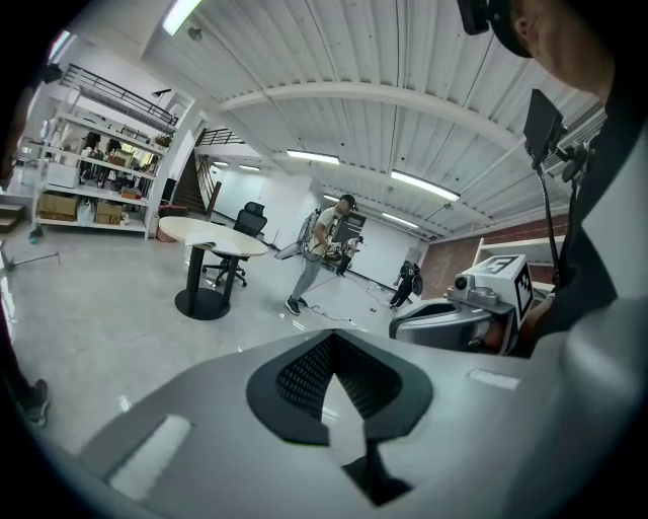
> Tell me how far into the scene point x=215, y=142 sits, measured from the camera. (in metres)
4.774
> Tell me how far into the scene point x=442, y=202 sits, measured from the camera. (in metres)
2.744
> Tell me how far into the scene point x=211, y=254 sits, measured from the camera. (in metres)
2.338
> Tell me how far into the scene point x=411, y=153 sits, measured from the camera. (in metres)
2.011
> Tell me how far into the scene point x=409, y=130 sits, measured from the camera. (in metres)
1.572
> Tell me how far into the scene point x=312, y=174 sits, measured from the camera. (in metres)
4.652
